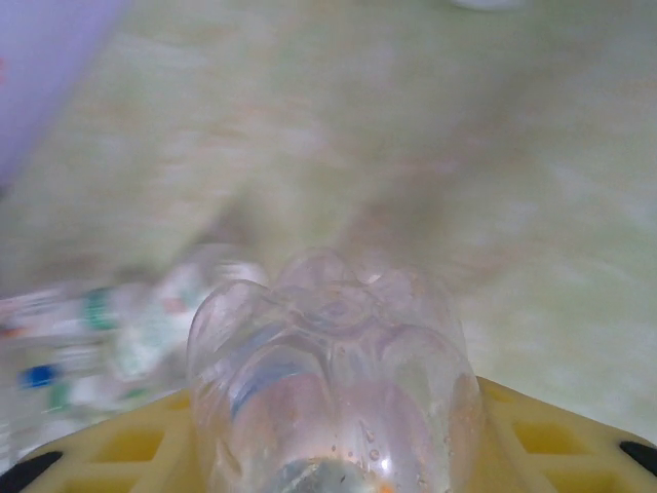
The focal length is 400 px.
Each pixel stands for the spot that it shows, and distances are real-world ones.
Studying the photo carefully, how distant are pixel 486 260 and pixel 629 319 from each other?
0.08 metres

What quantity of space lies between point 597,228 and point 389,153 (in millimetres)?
132

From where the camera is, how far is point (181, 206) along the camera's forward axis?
14.72 inches

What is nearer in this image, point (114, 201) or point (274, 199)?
point (274, 199)

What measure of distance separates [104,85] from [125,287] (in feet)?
0.79

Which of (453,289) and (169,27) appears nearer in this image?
(453,289)

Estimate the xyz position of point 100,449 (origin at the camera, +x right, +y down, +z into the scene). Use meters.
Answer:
(-0.038, 0.033, 0.064)

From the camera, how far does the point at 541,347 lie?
0.741 feet

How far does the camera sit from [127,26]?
1.382 feet

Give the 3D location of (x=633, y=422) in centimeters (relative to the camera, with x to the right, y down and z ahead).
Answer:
(15.6, 9.1, 20.4)

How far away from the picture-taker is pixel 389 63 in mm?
275

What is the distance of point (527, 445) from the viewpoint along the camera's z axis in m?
0.07

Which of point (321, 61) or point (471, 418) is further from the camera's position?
point (321, 61)

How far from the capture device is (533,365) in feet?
0.75

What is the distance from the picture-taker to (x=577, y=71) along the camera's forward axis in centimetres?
22.0

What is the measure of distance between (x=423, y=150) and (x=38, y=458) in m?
0.25

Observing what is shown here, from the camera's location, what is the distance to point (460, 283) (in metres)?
0.25
